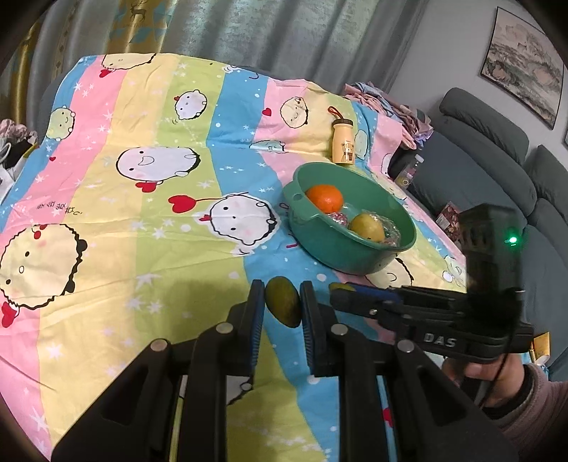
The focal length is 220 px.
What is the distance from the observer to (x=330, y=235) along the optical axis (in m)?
0.238

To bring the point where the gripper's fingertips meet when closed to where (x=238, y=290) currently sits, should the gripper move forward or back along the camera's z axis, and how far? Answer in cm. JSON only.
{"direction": "forward", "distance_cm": 8.8}

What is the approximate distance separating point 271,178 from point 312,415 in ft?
1.244

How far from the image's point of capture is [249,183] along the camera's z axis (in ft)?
1.236

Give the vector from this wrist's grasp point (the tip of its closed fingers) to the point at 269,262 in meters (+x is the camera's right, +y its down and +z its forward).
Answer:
(-0.018, 0.002, 0.128)

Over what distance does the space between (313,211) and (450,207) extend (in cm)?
69.9

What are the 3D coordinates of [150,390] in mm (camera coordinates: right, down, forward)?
(-40, 47, 42)

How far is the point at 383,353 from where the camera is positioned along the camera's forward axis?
0.219ft

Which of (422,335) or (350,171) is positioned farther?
(350,171)

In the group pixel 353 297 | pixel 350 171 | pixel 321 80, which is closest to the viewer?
pixel 353 297

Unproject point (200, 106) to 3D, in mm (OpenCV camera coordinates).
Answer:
(-198, -294, 422)

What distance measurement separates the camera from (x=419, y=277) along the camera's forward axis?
13.01 inches

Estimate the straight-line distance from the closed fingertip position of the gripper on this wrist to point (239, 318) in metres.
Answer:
0.047

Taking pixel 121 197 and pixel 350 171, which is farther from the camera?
pixel 350 171

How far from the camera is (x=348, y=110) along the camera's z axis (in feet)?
2.083

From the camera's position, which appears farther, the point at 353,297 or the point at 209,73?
the point at 209,73

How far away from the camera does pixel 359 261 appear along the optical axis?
0.832ft

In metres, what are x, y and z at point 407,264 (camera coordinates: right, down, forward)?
(0.221, 0.059, 0.346)

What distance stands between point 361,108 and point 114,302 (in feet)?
2.846

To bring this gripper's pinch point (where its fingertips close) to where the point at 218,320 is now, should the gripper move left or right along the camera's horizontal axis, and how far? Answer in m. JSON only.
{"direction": "left", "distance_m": 0.062}

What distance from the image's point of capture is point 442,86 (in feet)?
2.825

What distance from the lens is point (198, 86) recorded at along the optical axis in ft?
1.291

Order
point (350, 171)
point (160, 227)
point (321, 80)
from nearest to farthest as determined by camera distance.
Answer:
point (160, 227), point (350, 171), point (321, 80)

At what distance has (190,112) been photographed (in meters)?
0.417

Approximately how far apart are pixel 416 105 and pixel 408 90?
13.6cm

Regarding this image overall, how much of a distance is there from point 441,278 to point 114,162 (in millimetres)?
672

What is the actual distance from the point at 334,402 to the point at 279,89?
2.139 feet
